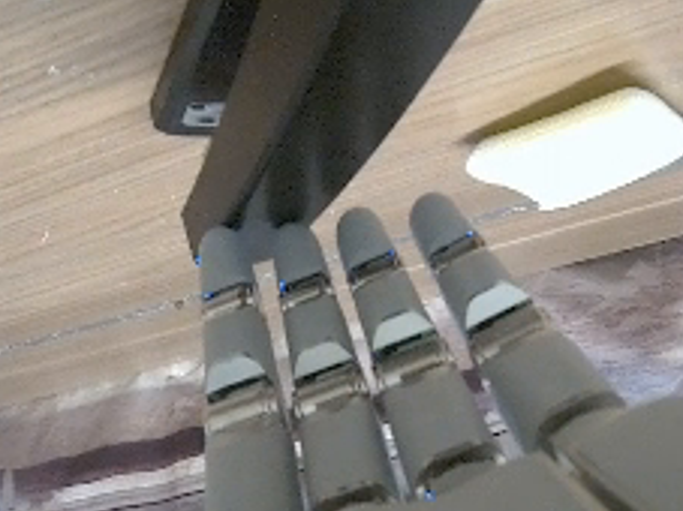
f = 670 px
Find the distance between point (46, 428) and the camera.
758 millimeters
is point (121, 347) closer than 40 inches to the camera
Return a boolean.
true
